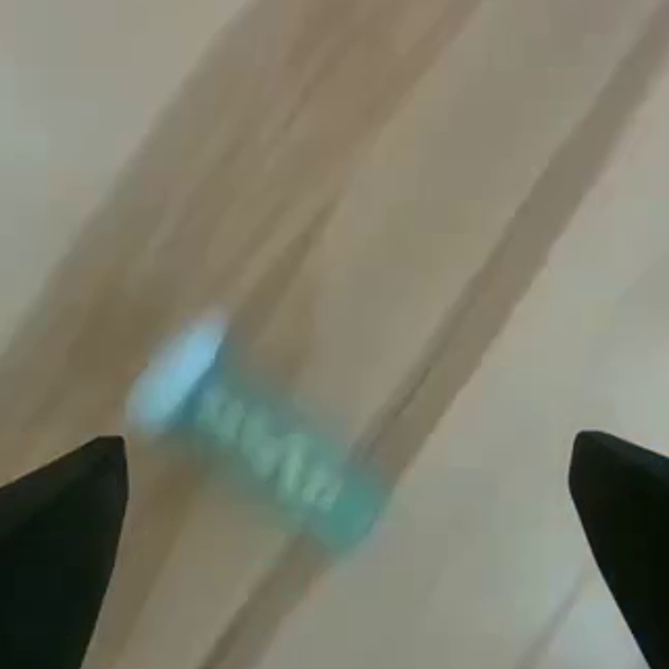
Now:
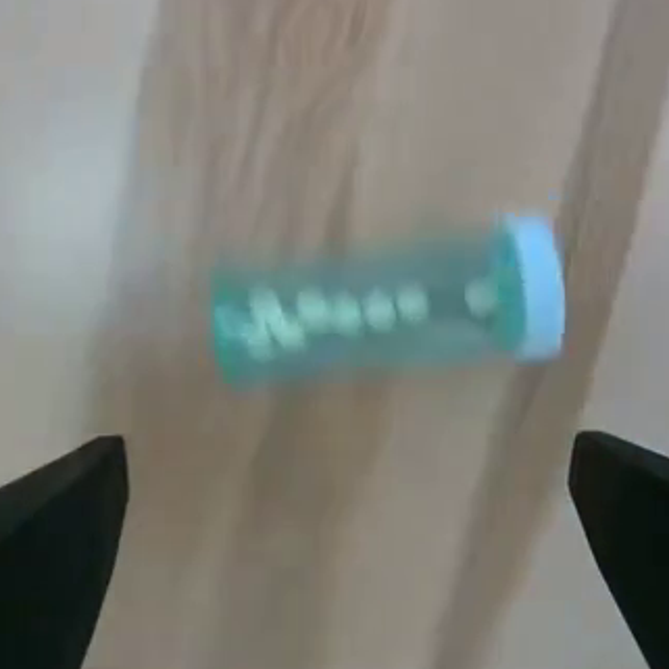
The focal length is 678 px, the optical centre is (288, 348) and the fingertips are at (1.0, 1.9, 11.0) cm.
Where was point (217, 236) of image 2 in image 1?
[203, 220]
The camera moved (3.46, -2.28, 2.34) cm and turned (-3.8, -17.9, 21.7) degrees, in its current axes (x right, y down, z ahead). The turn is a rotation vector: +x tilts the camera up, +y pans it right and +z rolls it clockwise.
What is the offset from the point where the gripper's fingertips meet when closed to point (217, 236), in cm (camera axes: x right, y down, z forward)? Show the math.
In image 1: (203, 220)
Lens distortion: small
Without the rotation = (203, 220) rotated by (3.8, 17.9, -21.7) degrees = (361, 175)
Disparity in x = 361 - 217 = 144 px
Pixels from centre = 361 - 288 = 73 px
Depth = (focal length × move right - pixels from centre × move ahead) / disparity = (678 × 3.46 - 73 × 2.34) / 144 = (2345.88 - 170.82) / 144 = 2175.06 / 144 = 15.1 cm
Right of the camera = (x - centre x) × depth / focal length = (217 - 288) × 15.1 / 678 = -1.6 cm
Down from the camera = (y - centre y) × depth / focal length = (236 - 348) × 15.1 / 678 = -2.5 cm
From the fingertips = (right, down, depth) - fingertips = (-1.6, -2.5, 15.1) - (1.0, 1.9, 11.0) = (-2.6, -4.4, 4.1) cm
Between the fingers? no
